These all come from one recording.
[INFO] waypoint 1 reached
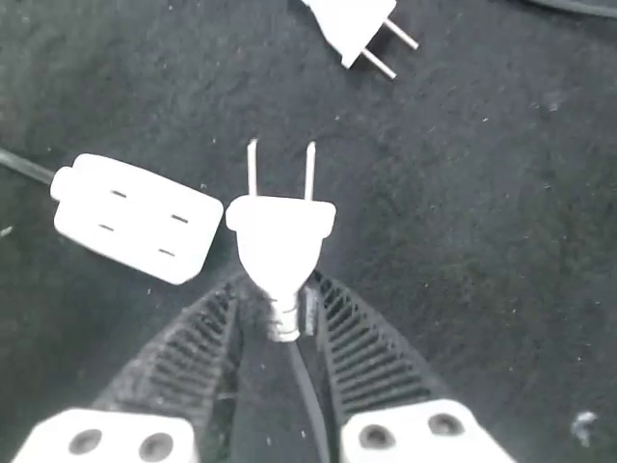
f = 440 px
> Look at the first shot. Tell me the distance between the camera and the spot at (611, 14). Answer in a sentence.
I'd estimate 0.158 m.
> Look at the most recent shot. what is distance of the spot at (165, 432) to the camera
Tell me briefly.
Around 0.067 m.
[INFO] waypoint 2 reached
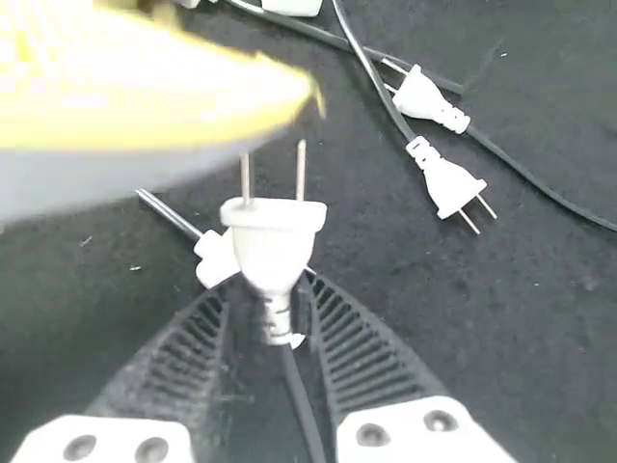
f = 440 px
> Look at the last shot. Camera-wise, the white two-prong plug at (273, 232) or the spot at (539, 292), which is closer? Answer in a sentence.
The white two-prong plug at (273, 232) is in front.
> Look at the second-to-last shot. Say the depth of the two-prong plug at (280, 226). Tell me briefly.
Maybe 0.100 m.
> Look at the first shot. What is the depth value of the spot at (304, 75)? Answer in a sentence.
It's roughly 0.158 m from the lens.
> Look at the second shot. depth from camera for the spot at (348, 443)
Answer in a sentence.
The camera is 0.069 m from the spot at (348, 443).
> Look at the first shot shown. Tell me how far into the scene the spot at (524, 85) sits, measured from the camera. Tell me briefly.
0.161 m or so.
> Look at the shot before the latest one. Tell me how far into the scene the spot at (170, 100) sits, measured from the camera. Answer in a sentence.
It's roughly 0.157 m from the lens.
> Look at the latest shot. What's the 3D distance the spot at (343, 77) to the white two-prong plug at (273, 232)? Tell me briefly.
Straight line: 0.141 m.
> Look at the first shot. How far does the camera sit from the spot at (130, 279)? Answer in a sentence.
It's about 0.160 m away.
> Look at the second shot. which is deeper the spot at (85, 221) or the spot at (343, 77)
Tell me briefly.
The spot at (343, 77).
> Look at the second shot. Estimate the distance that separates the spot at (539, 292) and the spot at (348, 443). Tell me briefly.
Around 0.168 m.
